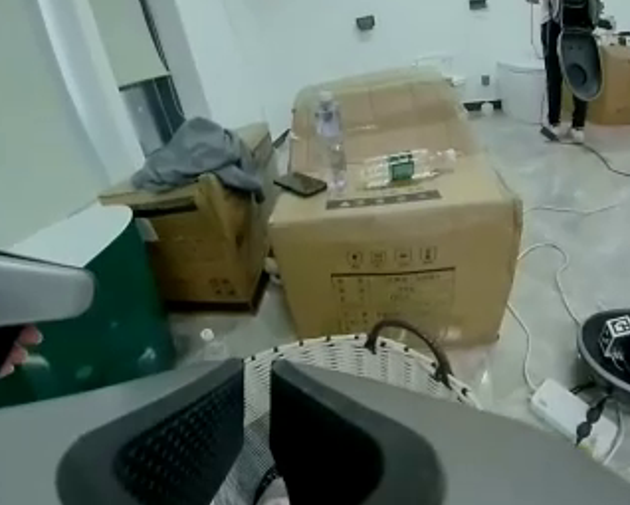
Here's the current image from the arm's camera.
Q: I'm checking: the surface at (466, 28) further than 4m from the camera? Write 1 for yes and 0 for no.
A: 0
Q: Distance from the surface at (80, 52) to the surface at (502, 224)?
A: 1.66m
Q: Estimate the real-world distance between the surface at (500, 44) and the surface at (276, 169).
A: 2.64m
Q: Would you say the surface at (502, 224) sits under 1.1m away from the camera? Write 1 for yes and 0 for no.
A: 1
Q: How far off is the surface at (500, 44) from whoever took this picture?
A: 2.25m
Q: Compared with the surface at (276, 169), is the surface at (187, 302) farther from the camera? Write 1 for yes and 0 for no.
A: 0
